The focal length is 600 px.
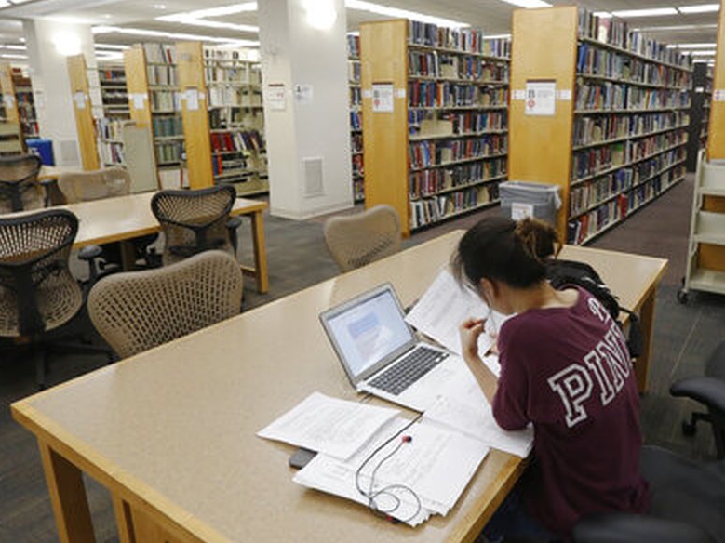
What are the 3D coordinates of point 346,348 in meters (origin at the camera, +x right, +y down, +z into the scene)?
(-0.04, 0.20, 1.54)

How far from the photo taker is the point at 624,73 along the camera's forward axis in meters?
6.41

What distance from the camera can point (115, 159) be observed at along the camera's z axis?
30.4 feet

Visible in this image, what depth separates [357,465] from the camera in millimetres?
1171

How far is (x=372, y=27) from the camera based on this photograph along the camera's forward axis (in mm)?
5982

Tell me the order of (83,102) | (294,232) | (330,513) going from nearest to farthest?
(330,513) → (294,232) → (83,102)

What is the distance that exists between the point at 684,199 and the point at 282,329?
331 inches

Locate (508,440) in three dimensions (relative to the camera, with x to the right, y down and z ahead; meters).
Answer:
(0.31, 0.36, 1.25)

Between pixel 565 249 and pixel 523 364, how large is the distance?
1.68m

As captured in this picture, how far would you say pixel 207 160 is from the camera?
8346mm

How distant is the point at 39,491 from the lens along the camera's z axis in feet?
7.69

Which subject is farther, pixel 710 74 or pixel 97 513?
pixel 710 74

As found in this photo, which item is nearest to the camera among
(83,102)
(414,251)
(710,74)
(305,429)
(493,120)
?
(305,429)

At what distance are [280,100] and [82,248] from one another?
13.5 feet

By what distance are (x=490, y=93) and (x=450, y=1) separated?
8.11 ft

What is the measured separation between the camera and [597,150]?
19.5 ft

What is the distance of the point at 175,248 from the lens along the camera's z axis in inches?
149

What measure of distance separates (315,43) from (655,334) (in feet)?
16.8

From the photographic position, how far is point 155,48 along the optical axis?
867cm

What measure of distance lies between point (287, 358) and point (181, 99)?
24.6ft

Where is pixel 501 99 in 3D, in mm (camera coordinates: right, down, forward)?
(1877, -2333, 8002)

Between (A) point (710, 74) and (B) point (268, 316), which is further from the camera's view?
(A) point (710, 74)

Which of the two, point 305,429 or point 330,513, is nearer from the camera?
point 330,513
